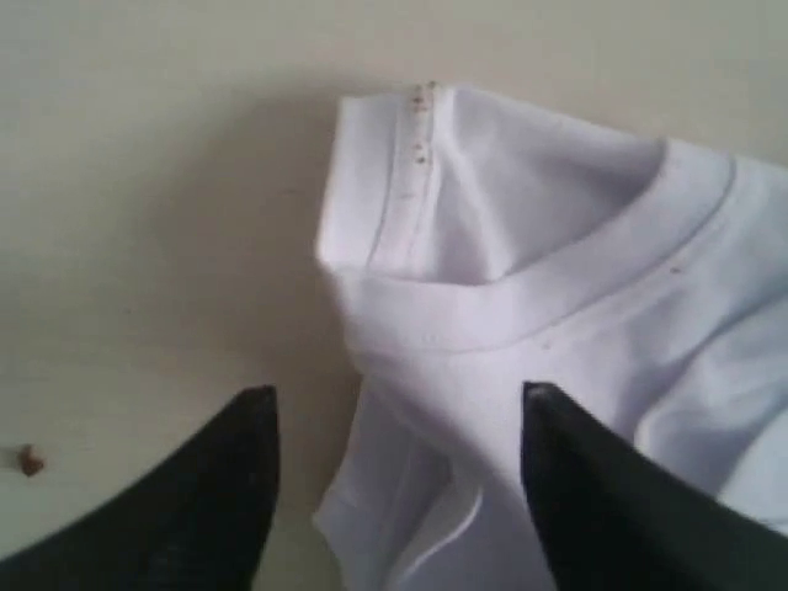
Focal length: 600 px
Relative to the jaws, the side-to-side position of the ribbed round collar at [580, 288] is 2.3 in right.
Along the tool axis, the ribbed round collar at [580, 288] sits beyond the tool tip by 3.0 in.
